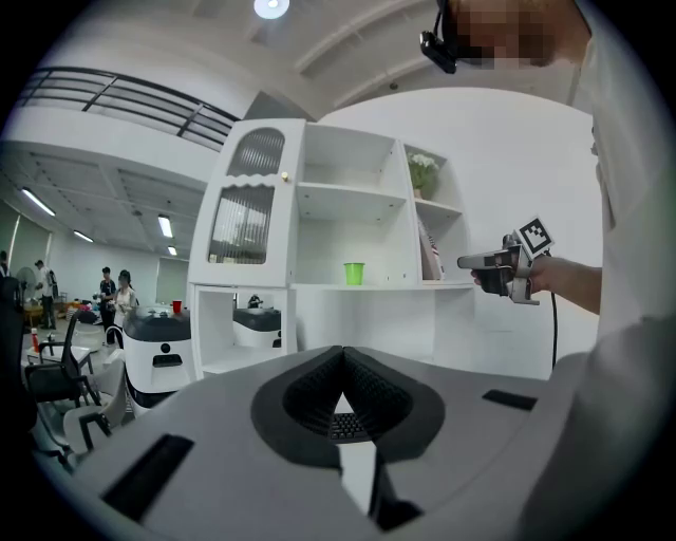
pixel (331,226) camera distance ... 72 centimetres.
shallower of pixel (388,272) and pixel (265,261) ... Pixel (265,261).
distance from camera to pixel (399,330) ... 90 centimetres.
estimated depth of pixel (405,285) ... 49 centimetres.
